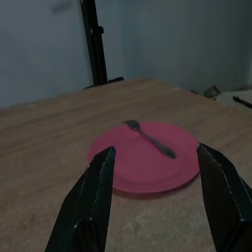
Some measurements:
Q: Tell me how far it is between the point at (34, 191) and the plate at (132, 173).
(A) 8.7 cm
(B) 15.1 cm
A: B
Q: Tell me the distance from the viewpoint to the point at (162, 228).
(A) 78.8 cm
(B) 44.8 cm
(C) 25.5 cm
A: C
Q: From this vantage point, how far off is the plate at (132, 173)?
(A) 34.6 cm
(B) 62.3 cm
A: A
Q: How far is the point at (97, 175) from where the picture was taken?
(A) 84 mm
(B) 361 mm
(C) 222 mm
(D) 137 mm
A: A
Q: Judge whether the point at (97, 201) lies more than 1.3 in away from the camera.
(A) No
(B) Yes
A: B
